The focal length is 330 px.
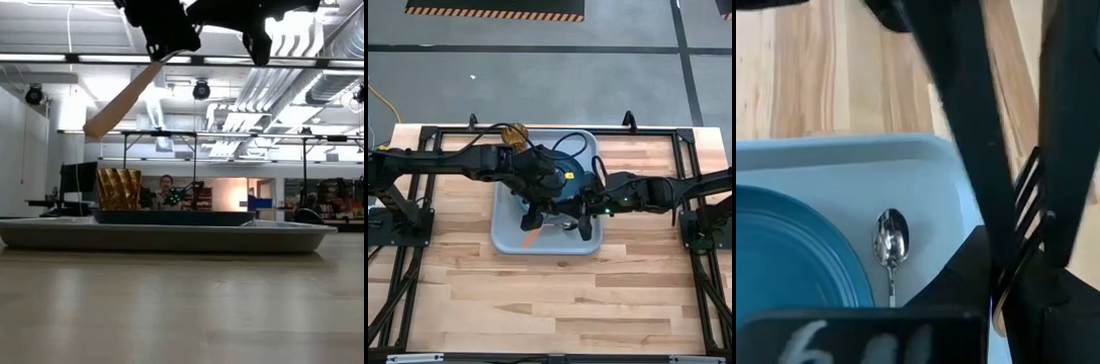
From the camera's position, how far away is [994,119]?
64 millimetres

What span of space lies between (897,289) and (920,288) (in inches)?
0.83

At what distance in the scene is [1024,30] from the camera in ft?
1.404

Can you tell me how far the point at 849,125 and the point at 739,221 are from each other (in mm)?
137

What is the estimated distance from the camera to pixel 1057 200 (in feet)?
0.208

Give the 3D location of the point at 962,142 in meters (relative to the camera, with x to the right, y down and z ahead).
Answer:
(0.010, -0.008, 0.068)

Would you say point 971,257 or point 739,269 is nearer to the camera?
point 971,257

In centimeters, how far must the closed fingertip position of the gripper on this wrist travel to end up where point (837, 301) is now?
22.1

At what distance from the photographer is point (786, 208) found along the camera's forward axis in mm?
296

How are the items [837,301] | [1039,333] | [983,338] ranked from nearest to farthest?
[983,338], [1039,333], [837,301]

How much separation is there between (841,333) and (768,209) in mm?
288

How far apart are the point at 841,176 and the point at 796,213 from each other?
0.061m

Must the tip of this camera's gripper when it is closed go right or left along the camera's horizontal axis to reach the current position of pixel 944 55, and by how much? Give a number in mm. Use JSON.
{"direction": "left", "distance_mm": 21}

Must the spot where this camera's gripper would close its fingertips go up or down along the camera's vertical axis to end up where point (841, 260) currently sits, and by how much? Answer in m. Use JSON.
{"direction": "down", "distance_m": 0.047}

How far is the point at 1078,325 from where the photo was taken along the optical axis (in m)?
0.044

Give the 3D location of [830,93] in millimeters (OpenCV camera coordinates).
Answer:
(-93, -96, 373)

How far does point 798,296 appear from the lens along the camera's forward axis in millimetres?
291

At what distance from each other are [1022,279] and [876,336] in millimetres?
45

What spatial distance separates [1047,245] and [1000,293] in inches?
0.97

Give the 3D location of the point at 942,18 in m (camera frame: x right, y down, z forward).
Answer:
(0.005, -0.030, 0.061)

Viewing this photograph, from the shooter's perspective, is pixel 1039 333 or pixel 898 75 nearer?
pixel 1039 333

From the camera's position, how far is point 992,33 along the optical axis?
420 mm

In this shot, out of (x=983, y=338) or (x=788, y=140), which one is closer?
(x=983, y=338)

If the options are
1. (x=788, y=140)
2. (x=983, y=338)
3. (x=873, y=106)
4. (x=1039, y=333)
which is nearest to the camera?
(x=983, y=338)

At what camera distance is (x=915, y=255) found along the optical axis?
31.5 centimetres

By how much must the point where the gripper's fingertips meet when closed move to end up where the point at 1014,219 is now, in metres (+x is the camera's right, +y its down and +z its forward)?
(-0.004, -0.011, -0.034)

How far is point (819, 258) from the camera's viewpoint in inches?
11.69
